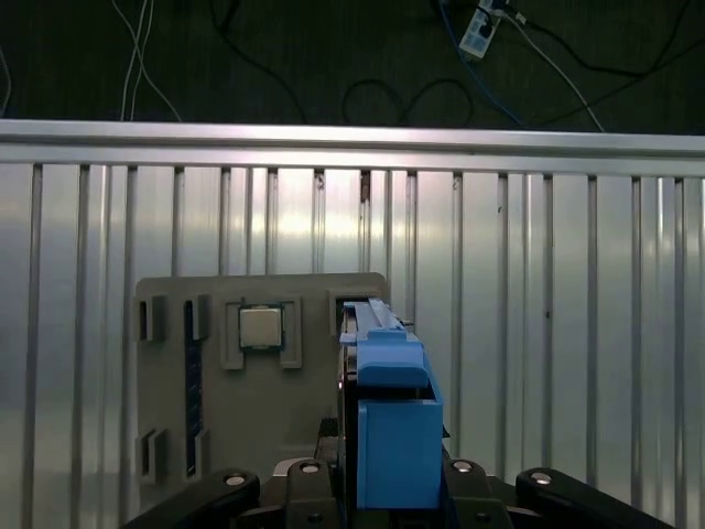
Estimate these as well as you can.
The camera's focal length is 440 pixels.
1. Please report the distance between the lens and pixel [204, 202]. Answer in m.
about 0.37 meters
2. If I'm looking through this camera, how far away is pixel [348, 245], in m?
about 0.38 meters
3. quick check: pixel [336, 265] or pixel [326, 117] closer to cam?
pixel [336, 265]
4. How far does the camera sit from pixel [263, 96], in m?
about 1.23 meters
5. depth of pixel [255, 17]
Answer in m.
about 1.23 meters
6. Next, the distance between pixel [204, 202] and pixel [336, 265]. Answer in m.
about 0.13 meters
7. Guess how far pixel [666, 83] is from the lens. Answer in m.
about 1.27 meters
